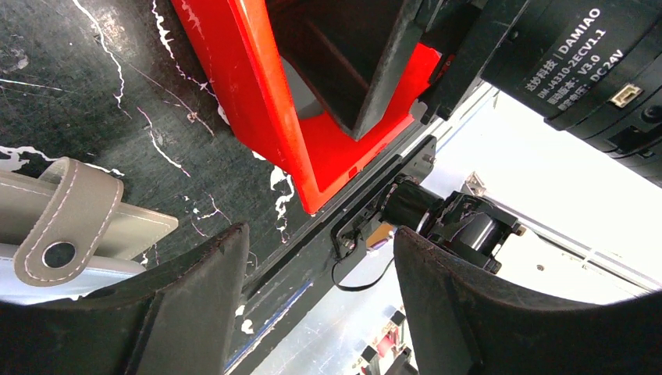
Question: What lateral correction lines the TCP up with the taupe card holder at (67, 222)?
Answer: left: 8.5 centimetres

